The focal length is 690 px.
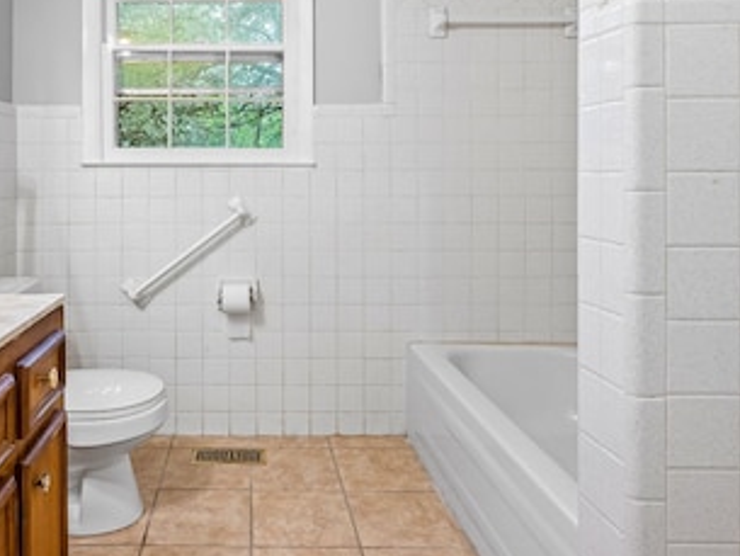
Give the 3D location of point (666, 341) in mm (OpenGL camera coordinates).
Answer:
(465, -92, -1254)

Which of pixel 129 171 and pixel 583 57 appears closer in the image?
pixel 583 57

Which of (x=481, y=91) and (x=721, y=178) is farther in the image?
(x=481, y=91)

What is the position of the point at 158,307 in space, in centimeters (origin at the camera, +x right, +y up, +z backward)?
(-85, -11, -270)

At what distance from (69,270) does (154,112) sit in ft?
2.38

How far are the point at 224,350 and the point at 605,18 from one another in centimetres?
197

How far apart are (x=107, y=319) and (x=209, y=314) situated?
41cm

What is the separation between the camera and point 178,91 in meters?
2.69

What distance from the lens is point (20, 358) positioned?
1.20 meters

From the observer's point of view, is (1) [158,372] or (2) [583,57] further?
(1) [158,372]

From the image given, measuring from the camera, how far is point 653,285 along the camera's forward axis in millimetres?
1233

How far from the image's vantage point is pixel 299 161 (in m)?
2.73

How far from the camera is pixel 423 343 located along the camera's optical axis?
2892mm

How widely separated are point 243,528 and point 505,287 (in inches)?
55.2

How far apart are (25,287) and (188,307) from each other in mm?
669

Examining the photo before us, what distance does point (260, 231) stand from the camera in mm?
2742

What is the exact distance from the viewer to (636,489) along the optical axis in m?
1.28

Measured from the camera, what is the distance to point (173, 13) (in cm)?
265

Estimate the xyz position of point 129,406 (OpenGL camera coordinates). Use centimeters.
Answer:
(-69, -37, -196)

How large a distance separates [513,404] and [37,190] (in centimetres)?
204

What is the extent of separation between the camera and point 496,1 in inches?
109
